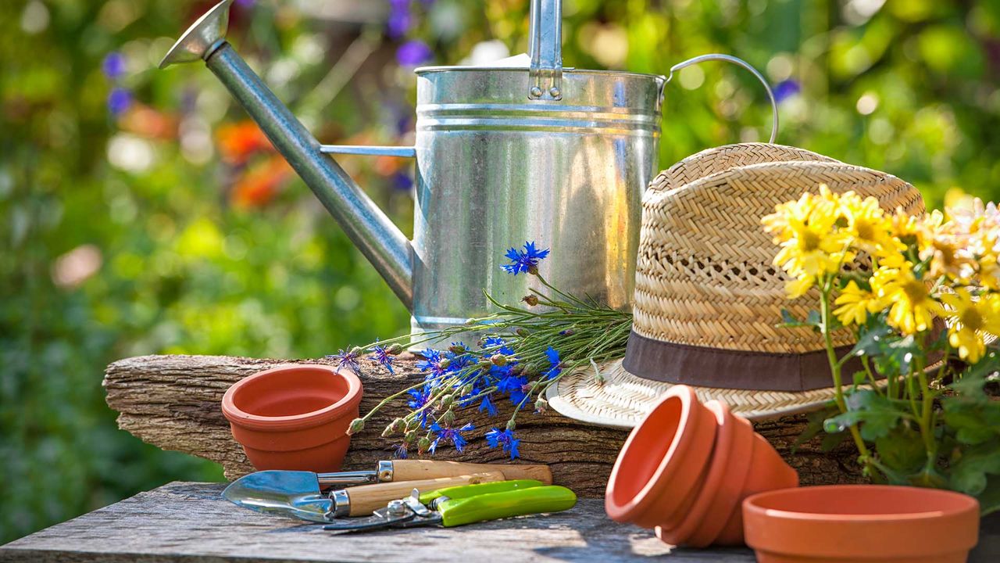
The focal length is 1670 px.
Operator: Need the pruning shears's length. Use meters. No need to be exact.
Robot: 0.2 meters
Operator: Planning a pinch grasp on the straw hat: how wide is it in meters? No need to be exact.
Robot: 0.2 meters
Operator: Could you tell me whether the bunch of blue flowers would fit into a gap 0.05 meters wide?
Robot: no
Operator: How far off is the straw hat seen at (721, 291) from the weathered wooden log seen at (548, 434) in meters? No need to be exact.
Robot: 0.2 meters
